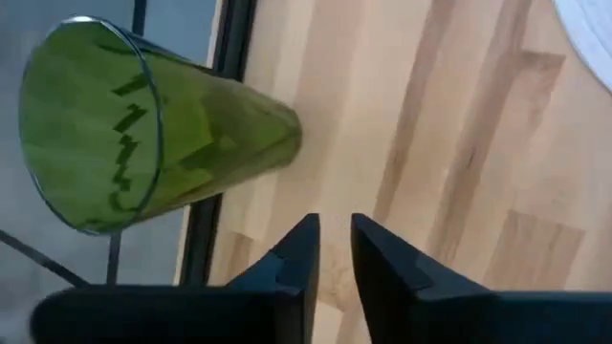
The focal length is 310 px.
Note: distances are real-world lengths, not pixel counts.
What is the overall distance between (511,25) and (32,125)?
0.274 metres

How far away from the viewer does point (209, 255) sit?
0.310 meters

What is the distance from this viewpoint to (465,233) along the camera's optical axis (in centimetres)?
22.0

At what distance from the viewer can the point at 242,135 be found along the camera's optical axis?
0.584 feet

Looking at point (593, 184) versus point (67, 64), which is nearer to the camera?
point (67, 64)

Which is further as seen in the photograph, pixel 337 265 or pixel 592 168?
pixel 337 265

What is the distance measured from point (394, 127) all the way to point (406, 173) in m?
0.036

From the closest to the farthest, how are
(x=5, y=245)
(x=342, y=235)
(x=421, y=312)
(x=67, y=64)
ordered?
(x=421, y=312), (x=67, y=64), (x=342, y=235), (x=5, y=245)

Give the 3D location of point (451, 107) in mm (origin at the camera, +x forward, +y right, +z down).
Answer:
(216, 100, -48)

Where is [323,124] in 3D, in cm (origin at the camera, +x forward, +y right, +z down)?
(25.3, 1.2, -4.2)

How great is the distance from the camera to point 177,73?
13.8 cm

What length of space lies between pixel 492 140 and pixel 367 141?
0.281ft

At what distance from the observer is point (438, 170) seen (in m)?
0.223

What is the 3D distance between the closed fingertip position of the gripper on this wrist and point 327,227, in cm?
15.3

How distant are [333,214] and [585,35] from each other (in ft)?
0.655

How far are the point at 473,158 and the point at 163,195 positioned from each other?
19.5 centimetres

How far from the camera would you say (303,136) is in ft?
0.856

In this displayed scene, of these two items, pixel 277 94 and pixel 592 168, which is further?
pixel 277 94

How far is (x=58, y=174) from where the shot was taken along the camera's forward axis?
0.147m

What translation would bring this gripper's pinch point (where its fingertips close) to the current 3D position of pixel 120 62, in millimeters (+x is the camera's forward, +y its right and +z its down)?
(36, -99, -73)

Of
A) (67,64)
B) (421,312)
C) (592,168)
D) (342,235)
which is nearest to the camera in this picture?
(421,312)

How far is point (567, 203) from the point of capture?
0.642 feet

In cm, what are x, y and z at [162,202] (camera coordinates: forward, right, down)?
(13.9, -6.6, 1.2)

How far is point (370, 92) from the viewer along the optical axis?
23.7 cm

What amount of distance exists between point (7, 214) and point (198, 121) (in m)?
2.649

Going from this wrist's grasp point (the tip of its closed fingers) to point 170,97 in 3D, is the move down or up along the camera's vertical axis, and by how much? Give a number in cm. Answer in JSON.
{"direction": "up", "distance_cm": 5.1}

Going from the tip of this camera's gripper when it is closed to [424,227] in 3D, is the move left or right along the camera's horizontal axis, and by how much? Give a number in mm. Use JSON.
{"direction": "right", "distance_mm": 76}
